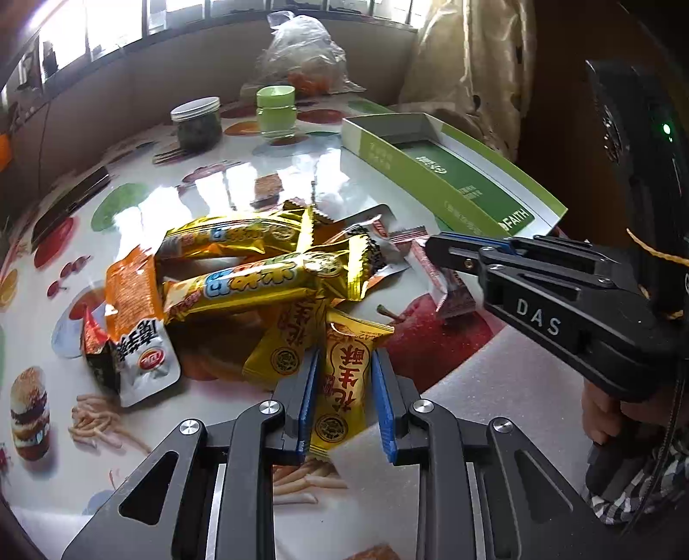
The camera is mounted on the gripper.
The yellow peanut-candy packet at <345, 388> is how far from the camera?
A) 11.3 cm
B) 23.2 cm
A
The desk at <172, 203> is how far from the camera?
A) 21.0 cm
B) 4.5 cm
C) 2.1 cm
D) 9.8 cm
A
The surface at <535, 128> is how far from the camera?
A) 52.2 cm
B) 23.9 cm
A
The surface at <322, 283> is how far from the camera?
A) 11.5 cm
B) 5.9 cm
A
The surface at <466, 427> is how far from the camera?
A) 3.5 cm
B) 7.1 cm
B
